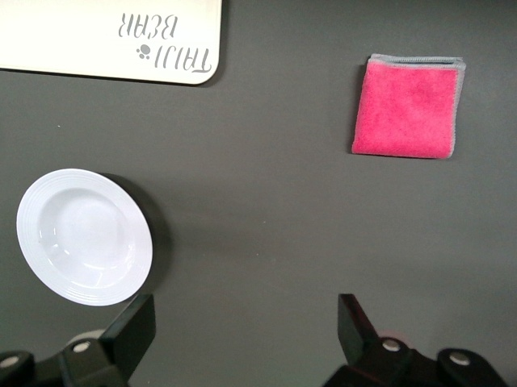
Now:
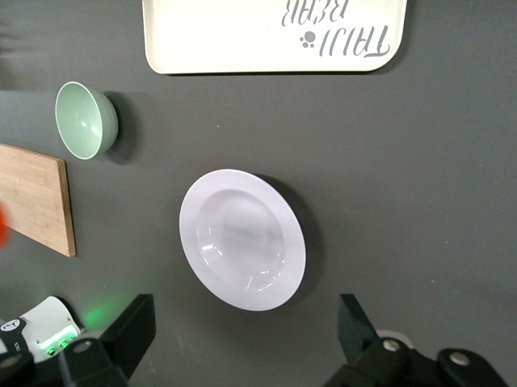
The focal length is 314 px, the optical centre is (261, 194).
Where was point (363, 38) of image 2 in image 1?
[190, 56]
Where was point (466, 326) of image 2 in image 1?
[282, 287]
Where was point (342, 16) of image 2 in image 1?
[171, 35]
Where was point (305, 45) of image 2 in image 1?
[142, 56]
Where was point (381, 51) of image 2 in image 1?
[205, 68]
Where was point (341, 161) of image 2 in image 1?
[179, 160]
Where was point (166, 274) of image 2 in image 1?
[4, 286]
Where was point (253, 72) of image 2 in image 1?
[93, 76]
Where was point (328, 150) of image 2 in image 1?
[167, 150]
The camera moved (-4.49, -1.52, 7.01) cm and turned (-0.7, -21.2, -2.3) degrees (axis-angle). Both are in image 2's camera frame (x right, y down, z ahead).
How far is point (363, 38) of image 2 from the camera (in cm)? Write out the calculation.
In image 1: (190, 56)
Lens distortion: small
With the camera's turn undone = (190, 56) rotated by (0.7, 21.2, 2.3) degrees = (313, 53)
Parallax in x = 313 - 363 = -50 px
Pixels from centre = 313 - 261 = 52 px
Depth = (focal length · move right - pixels from centre · move ahead) / parallax = (314 · (-4.49) - 52 · 7.01) / (-50) = (-1409.86 - 364.52) / (-50) = -1774.38 / (-50) = 35.5 cm
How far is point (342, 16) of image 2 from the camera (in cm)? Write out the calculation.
In image 1: (171, 35)
Lens distortion: small
With the camera's turn undone = (171, 35) rotated by (0.7, 21.2, 2.3) degrees = (296, 34)
Parallax in x = 296 - 342 = -46 px
Pixels from centre = 296 - 261 = 35 px
Depth = (focal length · move right - pixels from centre · move ahead) / parallax = (314 · (-4.49) - 35 · 7.01) / (-46) = (-1409.86 - 245.35) / (-46) = -1655.21 / (-46) = 36.0 cm
